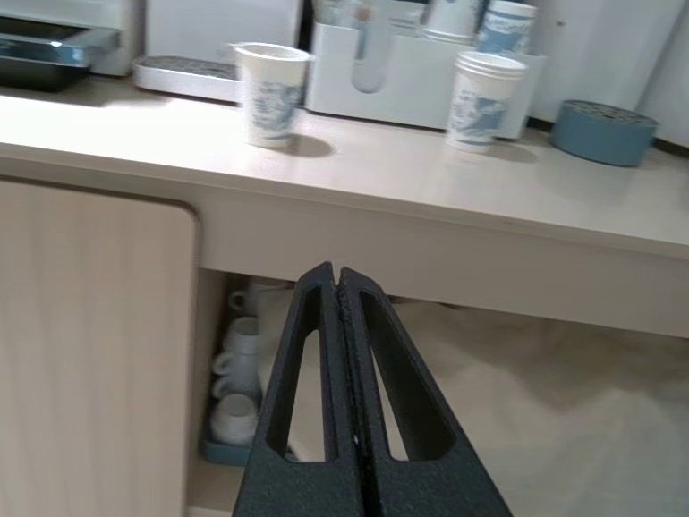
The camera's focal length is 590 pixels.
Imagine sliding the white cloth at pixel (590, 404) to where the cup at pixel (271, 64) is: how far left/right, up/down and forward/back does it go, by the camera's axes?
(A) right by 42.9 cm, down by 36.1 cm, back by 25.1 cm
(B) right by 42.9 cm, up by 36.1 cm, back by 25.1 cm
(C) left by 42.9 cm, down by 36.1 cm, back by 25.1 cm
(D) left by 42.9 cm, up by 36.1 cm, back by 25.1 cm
(D)
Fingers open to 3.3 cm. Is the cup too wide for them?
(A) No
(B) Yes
(B)
